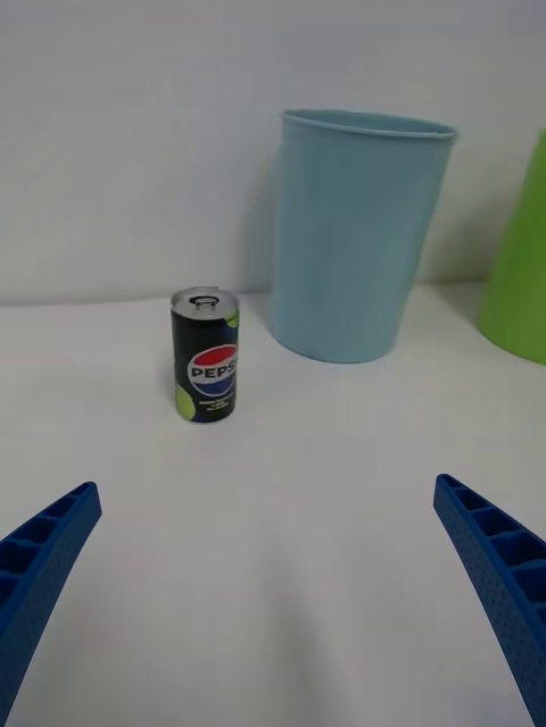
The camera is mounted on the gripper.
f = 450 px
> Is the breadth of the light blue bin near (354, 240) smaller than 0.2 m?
Yes
